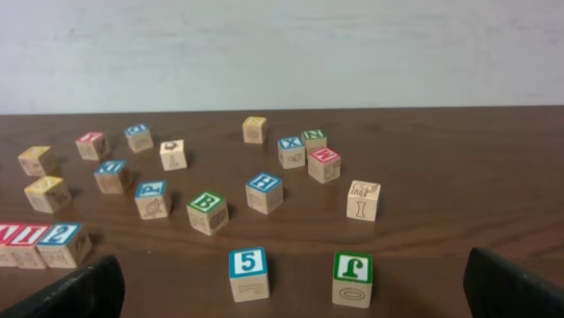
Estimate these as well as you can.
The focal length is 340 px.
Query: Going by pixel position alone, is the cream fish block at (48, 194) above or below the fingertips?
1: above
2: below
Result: 1
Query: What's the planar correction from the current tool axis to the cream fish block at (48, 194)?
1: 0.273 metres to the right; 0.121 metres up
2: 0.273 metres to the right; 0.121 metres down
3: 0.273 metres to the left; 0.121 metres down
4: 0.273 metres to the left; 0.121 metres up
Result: 3
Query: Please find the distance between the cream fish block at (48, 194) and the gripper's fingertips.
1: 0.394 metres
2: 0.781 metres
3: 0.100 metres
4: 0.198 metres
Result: 1
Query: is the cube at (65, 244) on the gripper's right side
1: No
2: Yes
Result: 1
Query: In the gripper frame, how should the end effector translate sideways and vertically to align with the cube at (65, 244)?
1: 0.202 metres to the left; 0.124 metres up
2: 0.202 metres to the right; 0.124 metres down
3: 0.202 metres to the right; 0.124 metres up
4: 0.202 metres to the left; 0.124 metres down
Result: 4
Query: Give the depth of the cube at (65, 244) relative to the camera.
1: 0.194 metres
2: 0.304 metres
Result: 2
